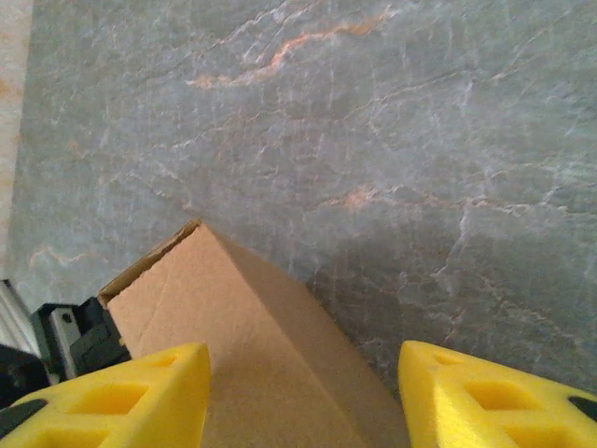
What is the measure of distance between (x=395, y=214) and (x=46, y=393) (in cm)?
17.3

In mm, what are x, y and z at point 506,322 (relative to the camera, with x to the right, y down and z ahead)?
(98, 49, 174)

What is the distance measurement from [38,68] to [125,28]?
0.215 metres

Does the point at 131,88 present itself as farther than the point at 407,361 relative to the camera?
Yes

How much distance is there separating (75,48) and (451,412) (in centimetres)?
51.3

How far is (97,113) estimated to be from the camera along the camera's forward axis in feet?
1.289

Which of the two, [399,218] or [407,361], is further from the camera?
[399,218]

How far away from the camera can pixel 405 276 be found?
0.662 ft

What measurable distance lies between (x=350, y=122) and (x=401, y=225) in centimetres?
6.8

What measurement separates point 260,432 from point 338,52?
0.669 ft

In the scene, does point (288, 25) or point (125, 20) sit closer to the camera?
point (288, 25)

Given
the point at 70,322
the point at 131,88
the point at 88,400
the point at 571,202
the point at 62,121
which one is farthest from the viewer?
the point at 62,121

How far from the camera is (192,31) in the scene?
11.70 inches

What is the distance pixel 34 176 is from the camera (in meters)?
0.503

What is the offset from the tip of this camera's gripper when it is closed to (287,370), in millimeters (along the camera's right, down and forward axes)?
(-4, 5, 4)

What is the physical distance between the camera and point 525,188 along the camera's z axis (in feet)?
0.548

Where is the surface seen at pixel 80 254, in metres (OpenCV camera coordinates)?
(-0.264, 0.040, 0.430)

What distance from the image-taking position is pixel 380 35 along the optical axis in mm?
205

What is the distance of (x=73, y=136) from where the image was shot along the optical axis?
429 mm

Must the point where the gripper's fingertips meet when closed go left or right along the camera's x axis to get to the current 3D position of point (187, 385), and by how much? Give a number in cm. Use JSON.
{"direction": "left", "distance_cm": 2.5}

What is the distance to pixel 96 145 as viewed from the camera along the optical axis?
0.397m

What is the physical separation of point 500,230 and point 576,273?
0.035 m

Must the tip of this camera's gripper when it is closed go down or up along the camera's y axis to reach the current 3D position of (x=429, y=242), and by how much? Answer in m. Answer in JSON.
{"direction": "up", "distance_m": 0.024}

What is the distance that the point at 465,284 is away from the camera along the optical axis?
184 millimetres

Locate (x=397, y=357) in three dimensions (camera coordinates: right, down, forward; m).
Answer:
(0.054, 0.078, 0.206)

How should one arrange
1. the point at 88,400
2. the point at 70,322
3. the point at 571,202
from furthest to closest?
the point at 70,322
the point at 571,202
the point at 88,400

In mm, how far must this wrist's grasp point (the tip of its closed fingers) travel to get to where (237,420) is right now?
26
